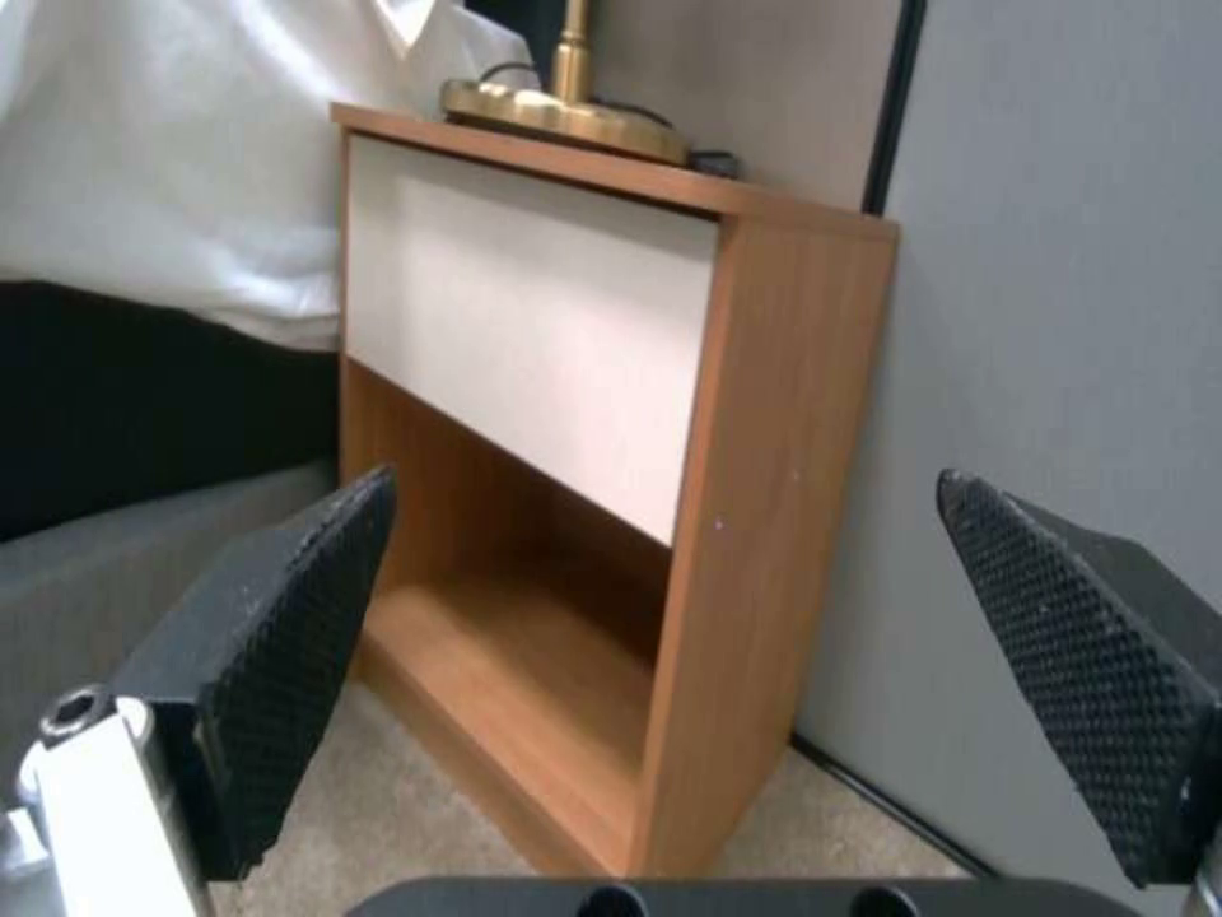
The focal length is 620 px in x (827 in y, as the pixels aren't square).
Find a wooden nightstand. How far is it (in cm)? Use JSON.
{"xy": [612, 447], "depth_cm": 35.4}
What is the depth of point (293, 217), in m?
0.495
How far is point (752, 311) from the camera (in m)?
0.323
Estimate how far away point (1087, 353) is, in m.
0.466
